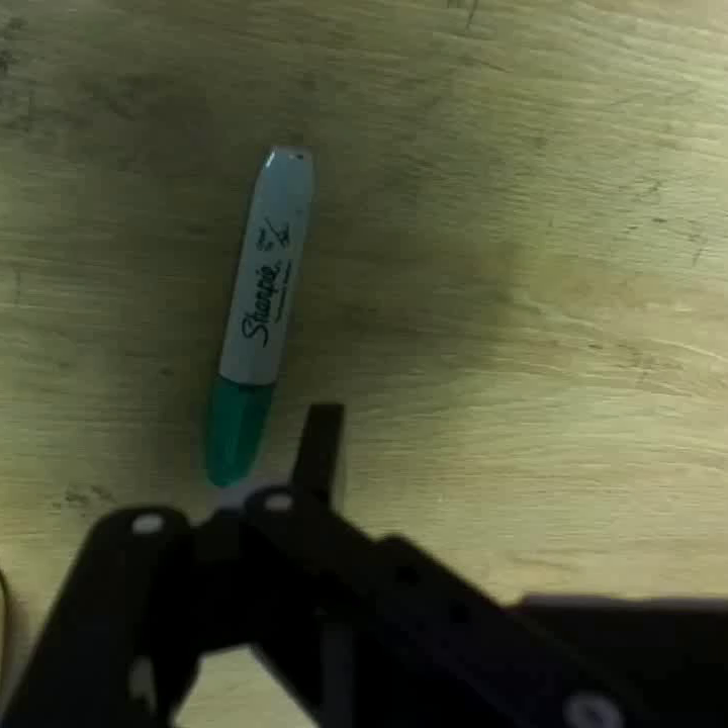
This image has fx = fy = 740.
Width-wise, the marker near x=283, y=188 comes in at 2 centimetres.
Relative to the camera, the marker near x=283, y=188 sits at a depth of 25 centimetres.
